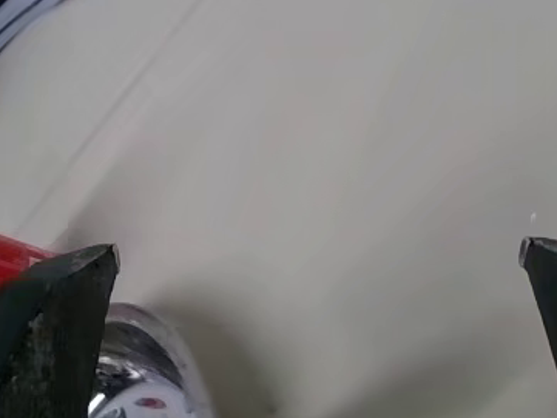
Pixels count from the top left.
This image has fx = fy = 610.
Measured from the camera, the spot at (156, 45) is 29.9 cm away.
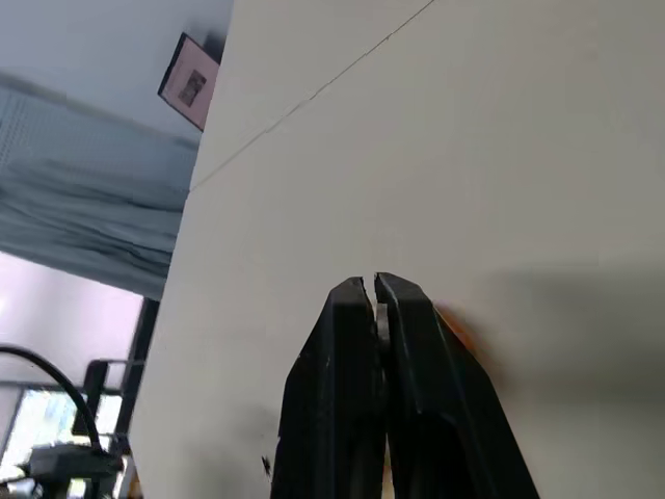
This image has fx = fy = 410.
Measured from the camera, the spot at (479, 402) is 6.2 cm away.
